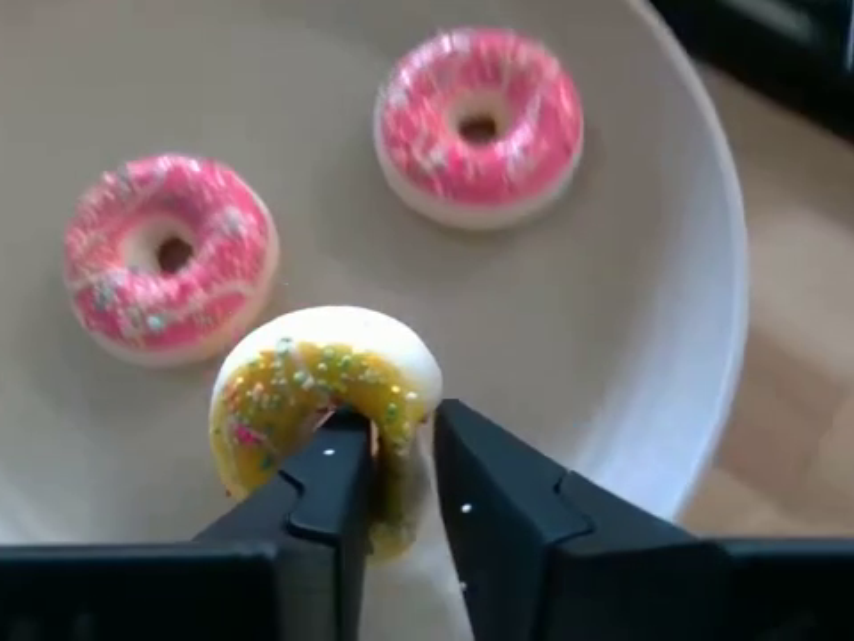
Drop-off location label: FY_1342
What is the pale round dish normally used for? It is normally used for holding or serving food.
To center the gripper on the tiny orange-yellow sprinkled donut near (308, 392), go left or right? left
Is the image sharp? No, somewhat blurry
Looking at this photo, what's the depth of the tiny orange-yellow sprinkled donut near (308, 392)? 4 in
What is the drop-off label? The drop-off label is FY_1342.
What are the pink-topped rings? They are small donuts, possibly toys, with pink icing and sprinkles.
